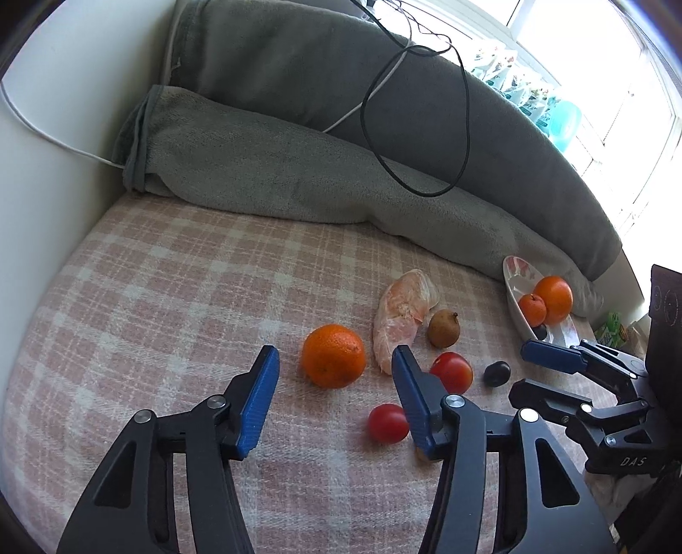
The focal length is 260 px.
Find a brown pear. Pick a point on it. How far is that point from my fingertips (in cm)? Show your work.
Where the fingertips would meet: at (335, 352), depth ~ 13.1 cm
Brown pear: at (443, 328), depth ~ 18.5 cm
Forward = object depth - fingertip depth = 18.5 - 13.1 = 5.4 cm
Right of the fingertips ~ 8.1 cm
Down from the fingertips ~ -0.1 cm
Distance = sqrt(forward**2 + right**2 + down**2) = sqrt(5.4**2 + 8.1**2 + (-0.1)**2) = 9.7 cm
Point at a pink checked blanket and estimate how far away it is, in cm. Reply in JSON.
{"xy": [149, 298], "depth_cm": 13.7}
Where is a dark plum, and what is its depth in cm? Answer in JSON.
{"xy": [496, 374], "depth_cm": 17.9}
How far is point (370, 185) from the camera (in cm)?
22.4
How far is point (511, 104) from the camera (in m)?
0.189
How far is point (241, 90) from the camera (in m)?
0.191
